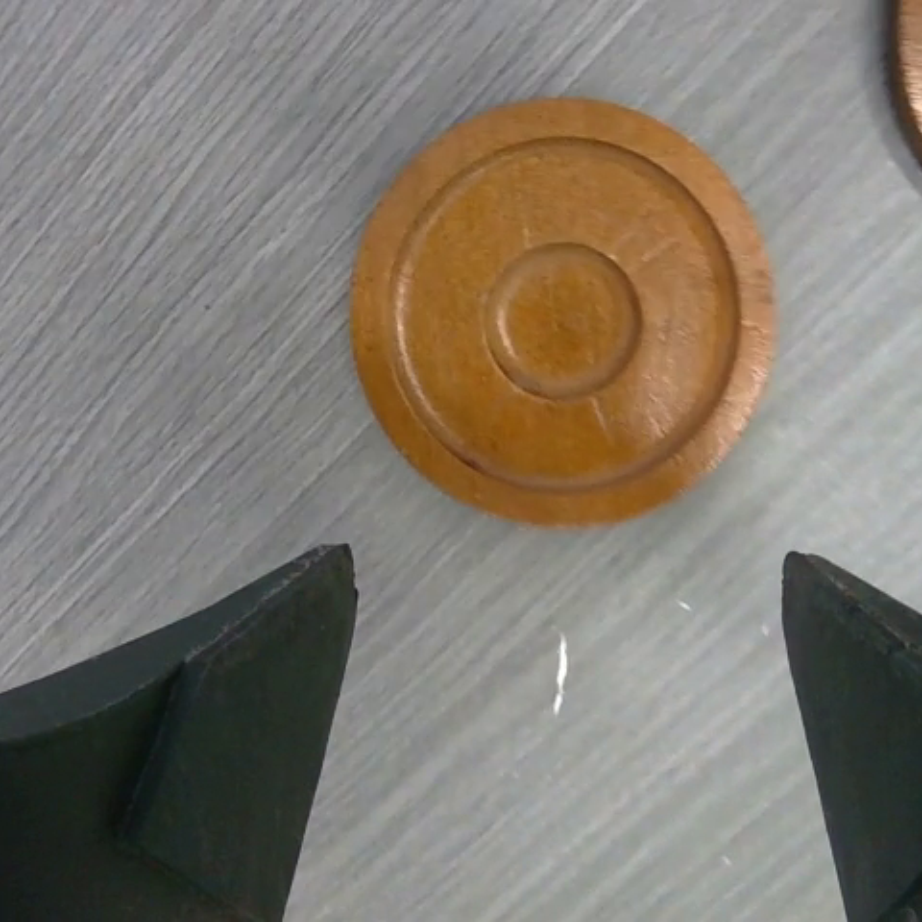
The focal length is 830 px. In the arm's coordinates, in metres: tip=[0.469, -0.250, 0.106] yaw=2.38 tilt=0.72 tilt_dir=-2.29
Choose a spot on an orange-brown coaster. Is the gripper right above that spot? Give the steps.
Orange-brown coaster: pixel (559, 321)
Going straight down, the gripper lands at: (578, 489)
Offset right in the picture: about -0.005 m
Offset up in the picture: about 0.045 m
Picture right, in the arm's axes = (cos(yaw), sin(yaw)) = (cos(2.38), sin(2.38)) = (-0.724, 0.690)
Picture up, in the arm's axes = (-sin(yaw), cos(yaw)) = (-0.690, -0.724)
Move = offset right * picture right + offset up * picture up = -0.005 * (-0.724, 0.690) + 0.045 * (-0.690, -0.724) = (-0.027, -0.036) m
Goal = tip + move = (0.469, -0.250) + (-0.027, -0.036) = (0.442, -0.286) m
Distance to move = sqrt((-0.027)^2 + (-0.036)^2) = 0.045 m
Lined up (within 0.02 m)? 0.045 >= 0.02, so no
